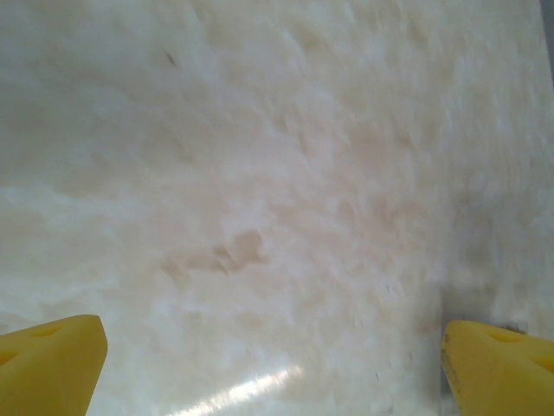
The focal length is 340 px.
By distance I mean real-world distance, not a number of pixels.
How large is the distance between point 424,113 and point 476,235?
159 mm

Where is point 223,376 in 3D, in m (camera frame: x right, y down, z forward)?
(-0.033, 0.116, 0.238)

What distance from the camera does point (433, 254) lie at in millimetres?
361

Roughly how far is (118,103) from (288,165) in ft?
0.44

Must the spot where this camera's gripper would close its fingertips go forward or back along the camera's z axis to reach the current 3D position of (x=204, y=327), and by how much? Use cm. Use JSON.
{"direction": "forward", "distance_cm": 14.0}

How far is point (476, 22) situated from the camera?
1.474 ft

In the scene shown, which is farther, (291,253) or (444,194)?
(444,194)

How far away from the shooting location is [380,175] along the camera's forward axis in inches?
13.09

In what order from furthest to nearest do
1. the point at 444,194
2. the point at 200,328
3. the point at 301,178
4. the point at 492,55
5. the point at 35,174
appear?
1. the point at 492,55
2. the point at 444,194
3. the point at 301,178
4. the point at 200,328
5. the point at 35,174

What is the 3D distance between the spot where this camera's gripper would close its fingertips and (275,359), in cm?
18.3

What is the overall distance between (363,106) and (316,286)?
178 millimetres

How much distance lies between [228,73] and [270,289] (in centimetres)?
16.9

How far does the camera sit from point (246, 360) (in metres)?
0.25

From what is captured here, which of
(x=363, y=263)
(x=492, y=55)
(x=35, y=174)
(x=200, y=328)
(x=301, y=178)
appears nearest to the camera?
(x=35, y=174)

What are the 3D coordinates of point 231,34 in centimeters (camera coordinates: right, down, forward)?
(-3.1, -13.8, 26.5)

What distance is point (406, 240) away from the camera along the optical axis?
342mm

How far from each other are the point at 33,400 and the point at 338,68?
0.32 meters

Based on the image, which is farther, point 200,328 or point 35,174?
point 200,328

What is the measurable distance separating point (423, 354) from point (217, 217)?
0.836 ft

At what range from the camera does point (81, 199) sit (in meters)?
0.20

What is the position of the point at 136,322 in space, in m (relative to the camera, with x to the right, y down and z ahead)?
(-0.085, 0.070, 0.213)

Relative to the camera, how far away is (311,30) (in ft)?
1.00

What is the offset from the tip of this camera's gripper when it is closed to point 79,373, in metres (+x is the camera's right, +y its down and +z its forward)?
(-0.048, 0.006, -0.011)

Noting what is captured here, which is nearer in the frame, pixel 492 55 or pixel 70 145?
pixel 70 145

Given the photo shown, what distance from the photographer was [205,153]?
24.6 centimetres

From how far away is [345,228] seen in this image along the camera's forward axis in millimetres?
304

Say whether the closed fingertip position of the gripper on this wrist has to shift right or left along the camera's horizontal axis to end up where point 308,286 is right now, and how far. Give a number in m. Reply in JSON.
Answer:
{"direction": "right", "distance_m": 0.030}
